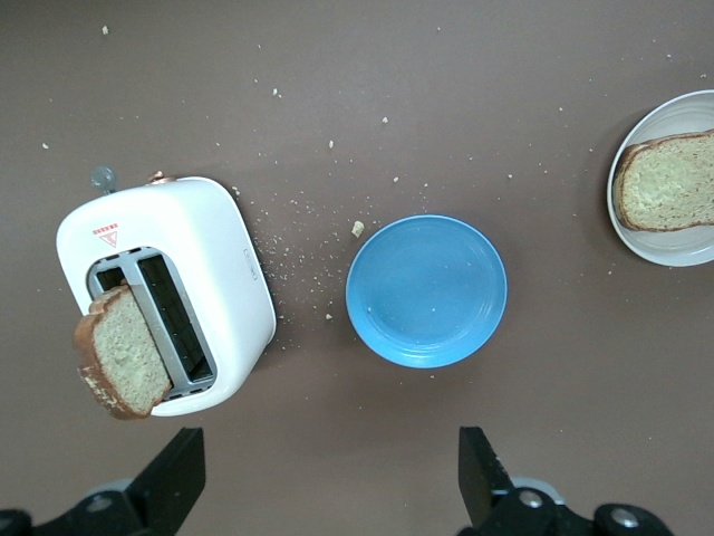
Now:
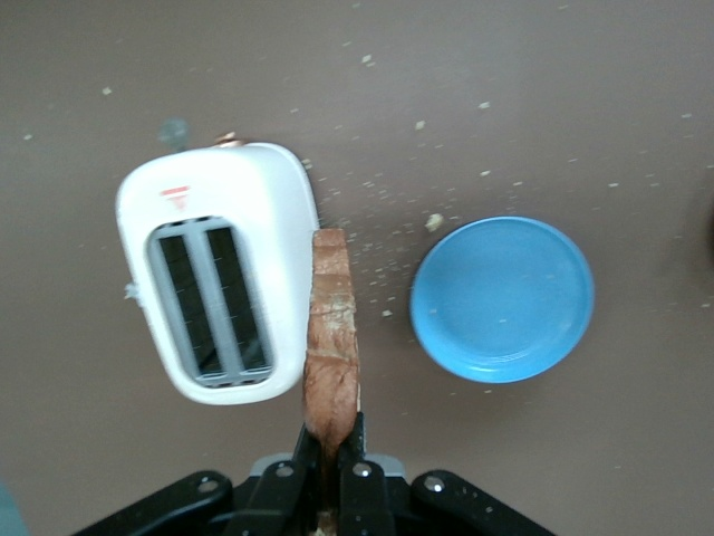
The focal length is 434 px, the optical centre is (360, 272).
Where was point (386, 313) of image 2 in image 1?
[328, 316]
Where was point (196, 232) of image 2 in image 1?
[131, 263]
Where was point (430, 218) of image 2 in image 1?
[354, 225]
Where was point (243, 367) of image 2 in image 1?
[189, 379]
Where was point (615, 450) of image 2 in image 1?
[555, 415]
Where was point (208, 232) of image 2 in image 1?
[140, 262]
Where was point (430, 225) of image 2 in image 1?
[355, 231]
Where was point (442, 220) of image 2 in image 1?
[364, 225]
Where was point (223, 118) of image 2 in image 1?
[154, 159]
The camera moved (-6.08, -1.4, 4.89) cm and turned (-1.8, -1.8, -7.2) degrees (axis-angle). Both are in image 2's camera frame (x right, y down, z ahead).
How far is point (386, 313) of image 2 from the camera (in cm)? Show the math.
Same point in image 1: (328, 316)
Lens distortion: small
Corrected for the turn = (328, 316) rotated by (1.8, 1.8, 7.2) degrees = (337, 299)
Parallax in x = 337 - 386 = -49 px
Pixels from centre = 337 - 360 = -23 px
Depth = (focal length * move right - pixels from centre * move ahead) / parallax = (434 * (-6.08) - (-23) * 4.89) / (-49) = (-2638.72 - (-112.47)) / (-49) = -2526.25 / (-49) = 51.6 cm
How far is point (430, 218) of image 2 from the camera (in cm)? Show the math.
Same point in image 1: (354, 225)
Lens distortion: small
Corrected for the turn = (354, 225) rotated by (1.8, 1.8, 7.2) degrees = (374, 212)
Parallax in x = 374 - 430 = -56 px
Pixels from centre = 374 - 360 = 14 px
Depth = (focal length * move right - pixels from centre * move ahead) / parallax = (434 * (-6.08) - 14 * 4.89) / (-56) = (-2638.72 - 68.46) / (-56) = -2707.18 / (-56) = 48.3 cm
